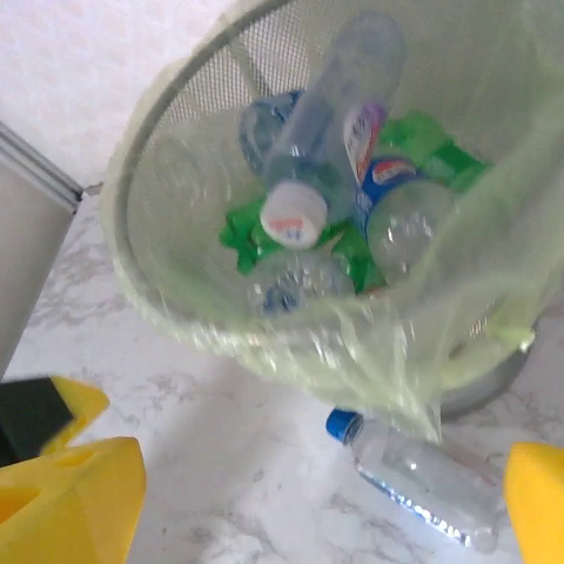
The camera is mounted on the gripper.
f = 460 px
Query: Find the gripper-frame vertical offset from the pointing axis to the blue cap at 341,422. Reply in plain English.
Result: You'd move 21 cm down.
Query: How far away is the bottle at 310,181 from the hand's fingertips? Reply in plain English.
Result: 17 cm away.
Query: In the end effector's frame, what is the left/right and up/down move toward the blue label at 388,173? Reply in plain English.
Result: 4 cm right and 2 cm up, roughly.
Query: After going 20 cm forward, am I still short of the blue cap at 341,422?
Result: yes
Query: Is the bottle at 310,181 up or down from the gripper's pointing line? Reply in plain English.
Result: Move the gripper up.
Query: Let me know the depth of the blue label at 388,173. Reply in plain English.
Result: Approximately 28 cm.
